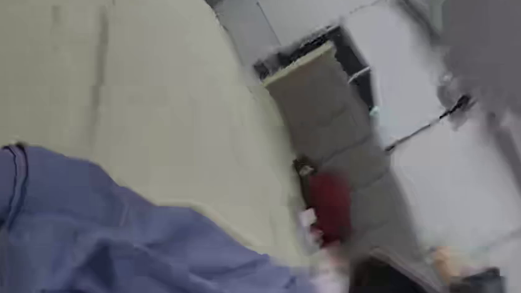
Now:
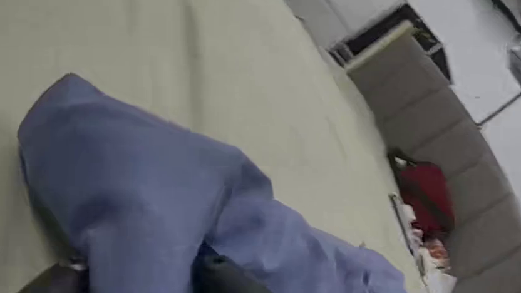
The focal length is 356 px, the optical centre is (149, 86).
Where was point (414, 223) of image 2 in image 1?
[315, 226]
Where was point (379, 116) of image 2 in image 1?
[294, 128]
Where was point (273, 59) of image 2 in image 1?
[189, 68]
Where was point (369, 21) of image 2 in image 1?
[302, 37]
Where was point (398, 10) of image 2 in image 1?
[332, 30]
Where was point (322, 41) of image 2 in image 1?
[250, 53]
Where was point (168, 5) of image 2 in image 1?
[98, 16]
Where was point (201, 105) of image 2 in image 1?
[114, 100]
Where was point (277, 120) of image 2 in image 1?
[181, 119]
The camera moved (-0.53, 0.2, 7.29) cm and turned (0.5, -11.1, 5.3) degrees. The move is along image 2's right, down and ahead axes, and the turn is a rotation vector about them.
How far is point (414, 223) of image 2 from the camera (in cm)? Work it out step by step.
Match in image 1: (315, 226)
Lens distortion: too large to triangulate
Depth ≈ 79.3 cm
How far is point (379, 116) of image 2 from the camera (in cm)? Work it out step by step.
Match in image 1: (294, 128)
Lens distortion: too large to triangulate
Depth ≈ 119.0 cm
